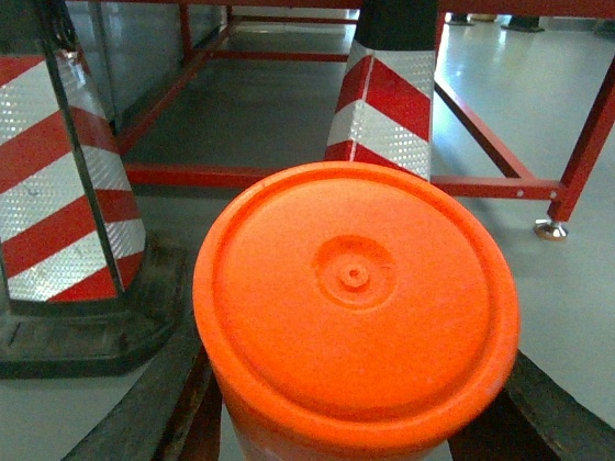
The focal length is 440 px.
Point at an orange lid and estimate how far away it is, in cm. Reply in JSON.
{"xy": [355, 302], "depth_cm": 6.5}
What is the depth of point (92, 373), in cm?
73.4
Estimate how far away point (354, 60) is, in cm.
69.3
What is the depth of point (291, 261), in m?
0.065
